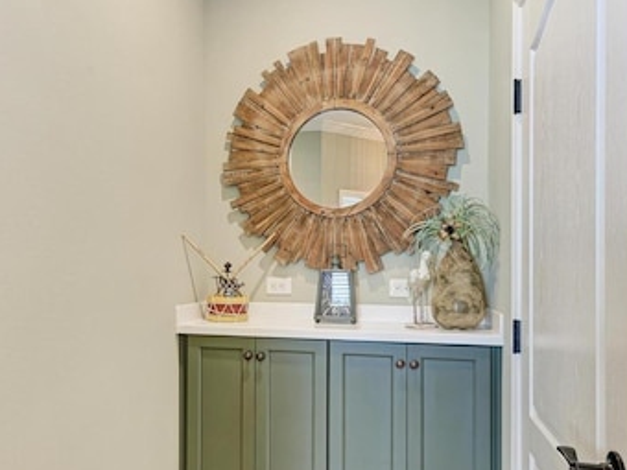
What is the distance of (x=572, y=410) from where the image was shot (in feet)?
3.36

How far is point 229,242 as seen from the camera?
8.23 feet

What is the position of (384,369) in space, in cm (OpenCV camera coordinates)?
(29, 56, 199)

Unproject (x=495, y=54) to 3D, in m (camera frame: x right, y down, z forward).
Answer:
(0.76, -0.76, 2.16)

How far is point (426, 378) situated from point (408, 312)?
1.42 ft

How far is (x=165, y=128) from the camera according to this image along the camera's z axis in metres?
2.13

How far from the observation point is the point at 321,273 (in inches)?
91.1

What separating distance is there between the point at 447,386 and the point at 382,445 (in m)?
0.36

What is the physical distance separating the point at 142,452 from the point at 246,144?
151 cm

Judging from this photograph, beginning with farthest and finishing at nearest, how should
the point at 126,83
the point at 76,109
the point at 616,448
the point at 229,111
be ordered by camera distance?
the point at 229,111, the point at 126,83, the point at 76,109, the point at 616,448

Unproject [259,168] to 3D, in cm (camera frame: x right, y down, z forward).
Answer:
(-28, -33, 249)

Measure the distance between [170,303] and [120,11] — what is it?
116 centimetres

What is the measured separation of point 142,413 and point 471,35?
7.24 ft

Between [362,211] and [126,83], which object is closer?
[126,83]

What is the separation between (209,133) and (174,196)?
52 cm

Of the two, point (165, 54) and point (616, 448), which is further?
point (165, 54)

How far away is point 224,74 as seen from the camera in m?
2.58

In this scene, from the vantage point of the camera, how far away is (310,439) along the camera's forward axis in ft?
6.63

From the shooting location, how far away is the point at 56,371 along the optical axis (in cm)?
137

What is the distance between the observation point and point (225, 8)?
8.53 ft

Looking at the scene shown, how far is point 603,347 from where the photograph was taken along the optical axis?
0.86 meters

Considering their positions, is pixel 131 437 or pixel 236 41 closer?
pixel 131 437

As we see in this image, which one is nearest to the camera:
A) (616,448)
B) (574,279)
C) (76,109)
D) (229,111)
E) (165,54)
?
(616,448)
